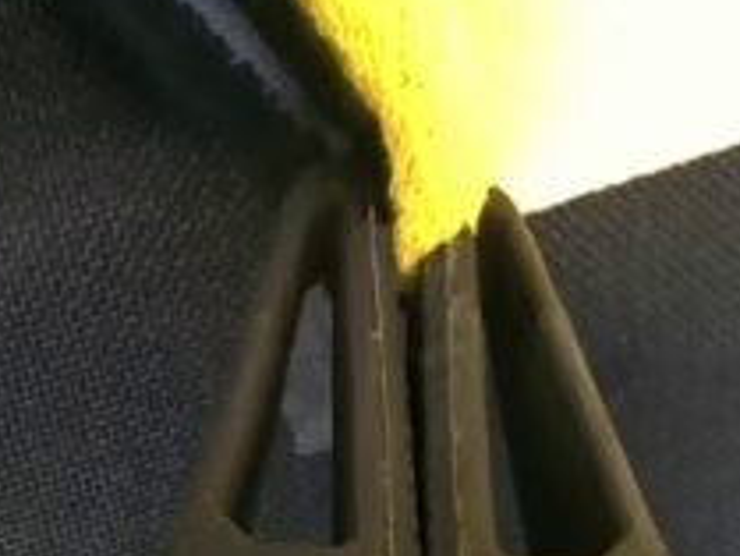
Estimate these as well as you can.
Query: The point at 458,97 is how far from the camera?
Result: approx. 14.5 centimetres
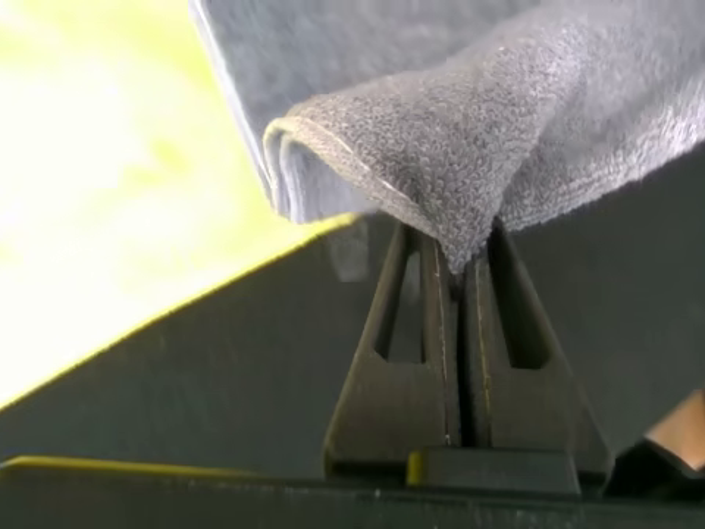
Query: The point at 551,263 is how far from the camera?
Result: approx. 26.1 centimetres
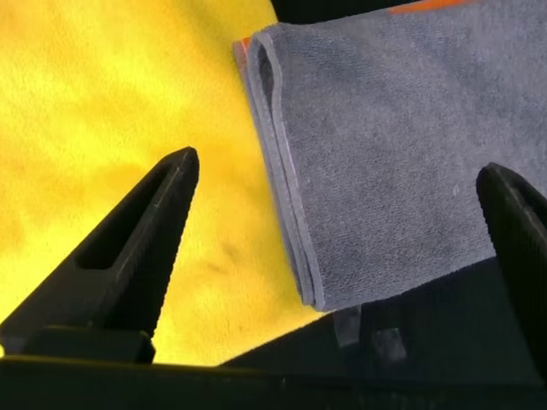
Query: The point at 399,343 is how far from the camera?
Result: approx. 25.5 centimetres
